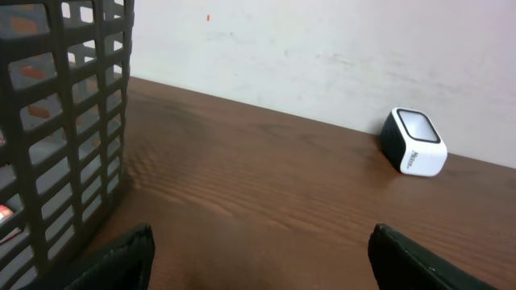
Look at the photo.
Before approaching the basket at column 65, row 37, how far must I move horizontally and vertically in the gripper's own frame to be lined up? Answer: 10.5 centimetres to the left, then 6.3 centimetres up.
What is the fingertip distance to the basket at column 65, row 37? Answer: Approx. 14.7 centimetres.
